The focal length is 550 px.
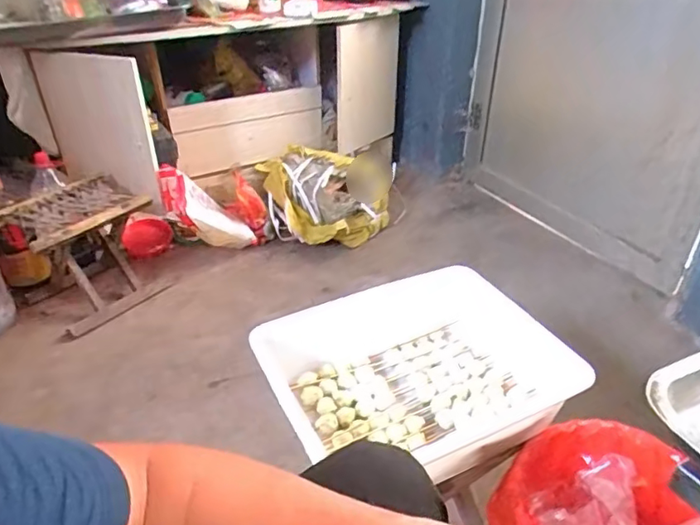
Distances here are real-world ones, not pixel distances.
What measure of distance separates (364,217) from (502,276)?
0.428 metres

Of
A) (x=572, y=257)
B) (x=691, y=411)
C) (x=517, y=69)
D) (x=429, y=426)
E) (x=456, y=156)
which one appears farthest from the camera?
(x=456, y=156)

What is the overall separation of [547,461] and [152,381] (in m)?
0.770

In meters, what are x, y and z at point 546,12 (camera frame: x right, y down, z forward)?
(0.550, -0.700, 1.535)

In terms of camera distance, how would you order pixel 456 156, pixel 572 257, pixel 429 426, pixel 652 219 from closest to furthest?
1. pixel 429 426
2. pixel 652 219
3. pixel 572 257
4. pixel 456 156

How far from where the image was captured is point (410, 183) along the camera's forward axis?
1.920 m

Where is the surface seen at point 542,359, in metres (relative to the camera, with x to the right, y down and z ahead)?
(0.254, 0.129, 0.725)

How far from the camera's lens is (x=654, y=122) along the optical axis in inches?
50.47

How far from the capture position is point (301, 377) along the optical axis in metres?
0.754

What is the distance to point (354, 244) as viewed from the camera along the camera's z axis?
59.50 inches

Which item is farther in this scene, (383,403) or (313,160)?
(313,160)

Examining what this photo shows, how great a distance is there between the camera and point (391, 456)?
41.9 centimetres

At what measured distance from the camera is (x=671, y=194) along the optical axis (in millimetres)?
1274

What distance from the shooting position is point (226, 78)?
1595mm

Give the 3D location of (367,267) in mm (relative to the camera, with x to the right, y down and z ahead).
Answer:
(49, 15, 1534)

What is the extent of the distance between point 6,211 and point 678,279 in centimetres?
152.1

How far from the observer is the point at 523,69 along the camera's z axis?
5.414 ft

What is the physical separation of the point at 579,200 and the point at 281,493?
1344 millimetres

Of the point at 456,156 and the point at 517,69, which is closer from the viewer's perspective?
the point at 517,69

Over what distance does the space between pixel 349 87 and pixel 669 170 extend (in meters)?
0.868

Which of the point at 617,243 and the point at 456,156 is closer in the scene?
the point at 617,243

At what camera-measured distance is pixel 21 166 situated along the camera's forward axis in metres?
1.392

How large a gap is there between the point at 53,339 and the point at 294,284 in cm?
57.1
